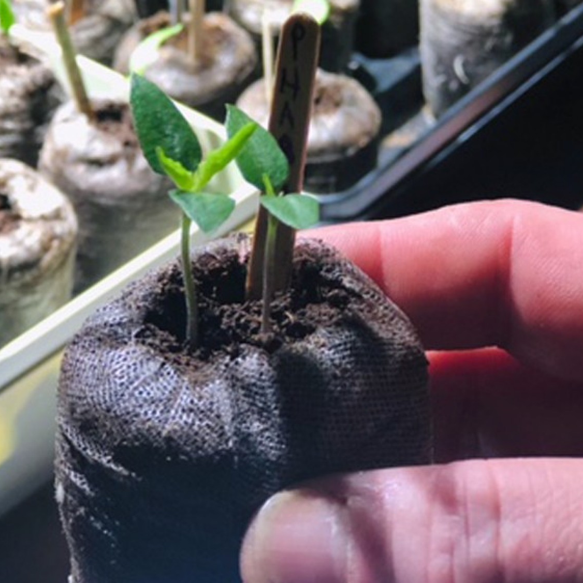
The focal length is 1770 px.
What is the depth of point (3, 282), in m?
0.37
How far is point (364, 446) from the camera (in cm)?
22.2
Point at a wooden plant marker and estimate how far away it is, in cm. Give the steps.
Position in the image: (287, 138)
Edge pixels: (259, 297), (303, 15)
Size in the image = √((303 - 259)² + (297 - 15)²) = 285 px
Physical size ≈ 3.4 cm
Depth = focal length · physical size / size in the image = 1770 · 3.4 / 285 = 21.1 cm
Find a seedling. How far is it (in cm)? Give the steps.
Position in the image: (183, 171)
Edge pixels: (151, 82), (195, 344)
Size in the image = √((195 - 151)² + (344 - 82)²) = 266 px
Physical size ≈ 3.2 cm
Depth = focal length · physical size / size in the image = 1770 · 3.2 / 266 = 21.3 cm
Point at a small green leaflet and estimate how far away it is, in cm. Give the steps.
Position in the image: (162, 127)
Edge pixels: (130, 75), (191, 171)
Size in the image = √((191 - 130)² + (171 - 75)²) = 114 px
Physical size ≈ 1.4 cm
Depth = focal length · physical size / size in the image = 1770 · 1.4 / 114 = 21.7 cm
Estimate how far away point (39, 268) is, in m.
0.37
